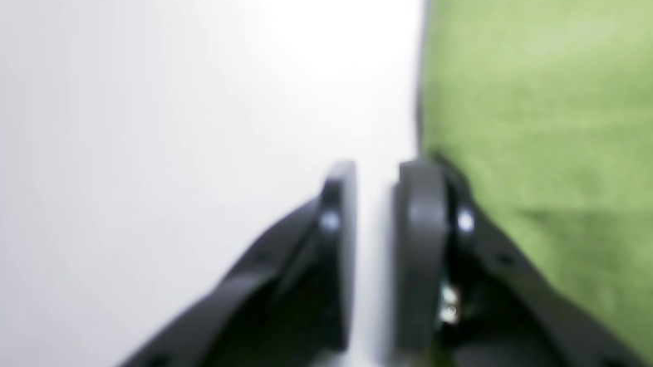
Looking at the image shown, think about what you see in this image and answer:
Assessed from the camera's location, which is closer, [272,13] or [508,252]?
[508,252]

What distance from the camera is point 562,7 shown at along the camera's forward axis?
0.124 meters

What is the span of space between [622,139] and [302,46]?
0.300 feet

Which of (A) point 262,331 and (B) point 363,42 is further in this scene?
(B) point 363,42

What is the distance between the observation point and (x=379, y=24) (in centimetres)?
12.0

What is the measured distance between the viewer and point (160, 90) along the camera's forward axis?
0.401 ft

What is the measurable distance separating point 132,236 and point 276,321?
2.30 inches

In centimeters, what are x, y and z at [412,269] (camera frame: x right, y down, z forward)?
(1.8, 1.8, 9.0)

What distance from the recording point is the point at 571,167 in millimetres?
119

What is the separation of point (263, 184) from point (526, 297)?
74 mm

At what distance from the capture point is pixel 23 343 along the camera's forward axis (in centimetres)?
12.6

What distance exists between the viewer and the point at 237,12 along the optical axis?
0.121 meters

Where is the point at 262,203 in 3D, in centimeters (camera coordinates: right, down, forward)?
(-1.6, 0.6, 12.2)

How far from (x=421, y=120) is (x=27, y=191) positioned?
0.102m

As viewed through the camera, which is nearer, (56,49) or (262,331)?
(262,331)

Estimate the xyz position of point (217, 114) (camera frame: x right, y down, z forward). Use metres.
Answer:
(-0.027, -0.017, 0.121)

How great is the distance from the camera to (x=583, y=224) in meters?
0.116

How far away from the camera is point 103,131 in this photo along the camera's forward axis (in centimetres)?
12.3

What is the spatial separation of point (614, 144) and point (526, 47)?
0.037 meters

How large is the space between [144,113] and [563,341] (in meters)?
0.109

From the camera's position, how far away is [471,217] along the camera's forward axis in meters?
0.092
